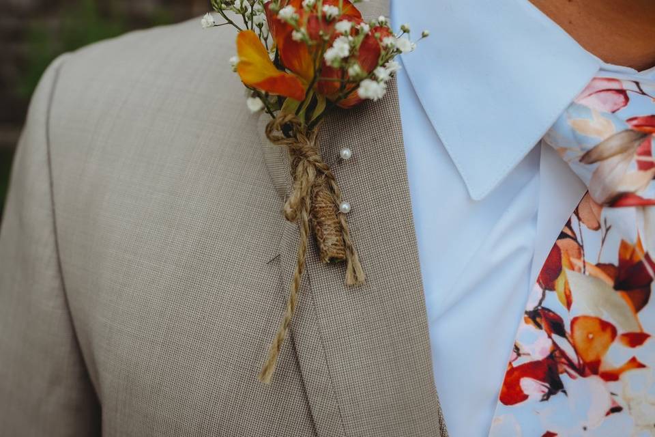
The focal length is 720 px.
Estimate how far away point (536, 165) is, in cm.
45.8
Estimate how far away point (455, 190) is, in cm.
43.9
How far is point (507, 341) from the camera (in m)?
0.442
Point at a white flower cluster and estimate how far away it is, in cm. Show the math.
Position in the image: (379, 82)
Edge pixels: (362, 97), (396, 62)
Size in pixels = √((396 − 362)² + (97 − 62)²) = 49 px
True size ≈ 2.4 cm
Distance from the camera = focal length × true size ÷ size in pixels = 720 × 2.4 ÷ 49 = 35.3 cm
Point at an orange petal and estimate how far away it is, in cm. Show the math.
Position in the image: (264, 69)
Edge pixels: (237, 42), (301, 100)
Size in pixels = √((301 − 237)² + (100 − 42)²) = 86 px
True size ≈ 4.2 cm
Distance from the camera = focal length × true size ÷ size in pixels = 720 × 4.2 ÷ 86 = 35.2 cm
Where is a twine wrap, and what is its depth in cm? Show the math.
Position in the image: (308, 212)
Edge pixels: (269, 382), (310, 132)
Size in pixels = √((310 − 269)² + (382 − 132)²) = 253 px
True size ≈ 13.8 cm
Distance from the camera = focal length × true size ÷ size in pixels = 720 × 13.8 ÷ 253 = 39.3 cm
